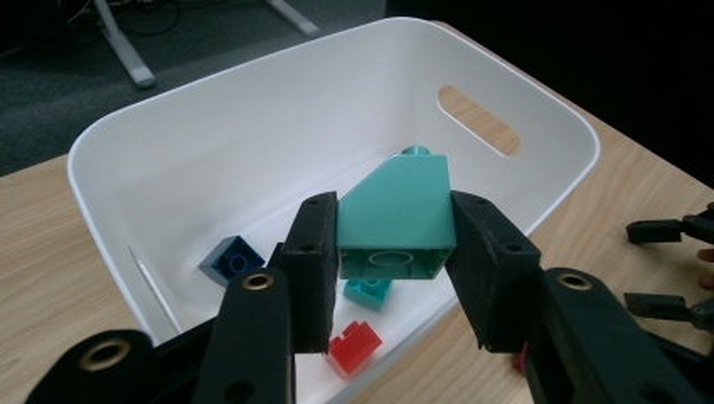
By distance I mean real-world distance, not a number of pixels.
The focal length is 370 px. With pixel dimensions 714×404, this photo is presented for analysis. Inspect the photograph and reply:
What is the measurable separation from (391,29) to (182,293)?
25.6cm

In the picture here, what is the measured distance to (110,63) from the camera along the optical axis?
1.431 m

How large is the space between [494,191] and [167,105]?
9.77 inches

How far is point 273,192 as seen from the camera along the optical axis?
320 millimetres

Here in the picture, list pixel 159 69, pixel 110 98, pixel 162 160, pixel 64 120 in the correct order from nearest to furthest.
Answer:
pixel 162 160 < pixel 64 120 < pixel 110 98 < pixel 159 69

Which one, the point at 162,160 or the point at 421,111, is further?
the point at 421,111

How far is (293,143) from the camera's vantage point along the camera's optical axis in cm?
29.8

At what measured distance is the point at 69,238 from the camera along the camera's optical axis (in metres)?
0.301

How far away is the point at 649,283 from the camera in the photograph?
33.7 cm

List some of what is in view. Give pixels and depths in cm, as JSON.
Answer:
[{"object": "bin", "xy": [110, 143], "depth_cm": 19.0}, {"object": "teal brick", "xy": [393, 217], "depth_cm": 9.7}]

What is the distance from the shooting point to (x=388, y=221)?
9.7 cm

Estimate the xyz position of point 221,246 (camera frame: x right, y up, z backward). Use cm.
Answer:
(-10.3, -3.3, -27.7)

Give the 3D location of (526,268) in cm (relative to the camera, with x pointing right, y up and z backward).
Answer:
(3.2, -1.2, -6.9)

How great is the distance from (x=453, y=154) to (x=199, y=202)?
0.702 ft

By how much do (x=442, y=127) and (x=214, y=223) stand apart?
208mm

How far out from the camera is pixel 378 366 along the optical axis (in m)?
0.131

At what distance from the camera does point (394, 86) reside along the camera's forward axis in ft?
1.052

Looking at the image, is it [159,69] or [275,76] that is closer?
[275,76]
